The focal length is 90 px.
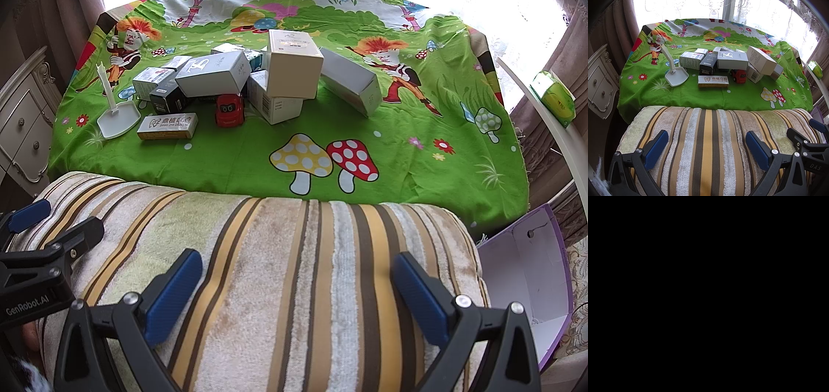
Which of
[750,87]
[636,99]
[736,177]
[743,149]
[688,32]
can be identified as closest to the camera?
[736,177]

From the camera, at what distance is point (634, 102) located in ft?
0.642

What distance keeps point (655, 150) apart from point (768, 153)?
109 millimetres

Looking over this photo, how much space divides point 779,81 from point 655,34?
591 millimetres

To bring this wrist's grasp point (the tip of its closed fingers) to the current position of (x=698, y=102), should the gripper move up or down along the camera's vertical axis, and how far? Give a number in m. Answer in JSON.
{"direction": "up", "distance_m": 0.040}

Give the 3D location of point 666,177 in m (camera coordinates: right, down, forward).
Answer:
(-0.039, 0.073, 0.064)

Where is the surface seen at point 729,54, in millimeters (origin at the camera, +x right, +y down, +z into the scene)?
(61, -136, 224)

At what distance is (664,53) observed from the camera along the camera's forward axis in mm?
196

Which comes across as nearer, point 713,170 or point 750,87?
point 713,170

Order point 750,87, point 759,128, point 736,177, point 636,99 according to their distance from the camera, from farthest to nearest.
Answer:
1. point 750,87
2. point 636,99
3. point 759,128
4. point 736,177

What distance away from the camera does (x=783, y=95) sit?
0.800 feet

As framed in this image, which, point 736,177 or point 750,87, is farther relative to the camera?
point 750,87

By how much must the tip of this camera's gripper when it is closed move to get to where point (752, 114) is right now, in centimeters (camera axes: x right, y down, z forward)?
(8.0, -1.6, 1.9)

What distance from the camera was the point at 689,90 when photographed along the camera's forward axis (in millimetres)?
228

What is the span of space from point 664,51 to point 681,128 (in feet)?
0.647

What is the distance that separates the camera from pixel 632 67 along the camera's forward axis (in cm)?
23.4

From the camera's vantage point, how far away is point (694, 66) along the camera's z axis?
0.263m

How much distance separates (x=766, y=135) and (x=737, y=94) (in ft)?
0.459

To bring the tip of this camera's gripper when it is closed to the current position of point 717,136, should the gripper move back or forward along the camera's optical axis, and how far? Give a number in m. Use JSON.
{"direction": "back", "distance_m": 0.019}

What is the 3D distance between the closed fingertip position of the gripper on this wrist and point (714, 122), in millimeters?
14

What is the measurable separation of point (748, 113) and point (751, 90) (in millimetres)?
115

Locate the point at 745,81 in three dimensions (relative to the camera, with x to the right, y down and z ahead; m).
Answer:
(0.118, -0.068, 0.259)

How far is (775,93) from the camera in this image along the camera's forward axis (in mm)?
248

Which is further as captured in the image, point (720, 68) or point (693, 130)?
point (720, 68)

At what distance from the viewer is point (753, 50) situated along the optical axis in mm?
221

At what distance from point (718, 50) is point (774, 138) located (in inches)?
13.68

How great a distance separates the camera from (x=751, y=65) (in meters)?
0.246
